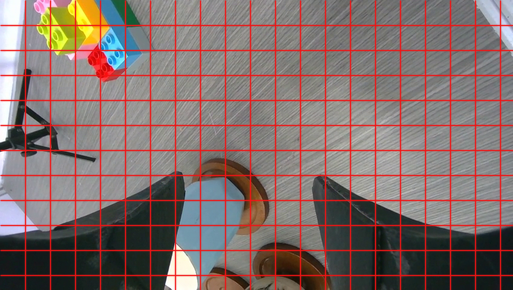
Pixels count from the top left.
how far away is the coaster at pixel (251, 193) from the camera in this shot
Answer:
I'd estimate 31.0 centimeters.
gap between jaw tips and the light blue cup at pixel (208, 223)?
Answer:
Estimated at 12.3 centimeters.
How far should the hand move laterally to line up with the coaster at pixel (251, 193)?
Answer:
About 0.1 centimeters to the right, I think.
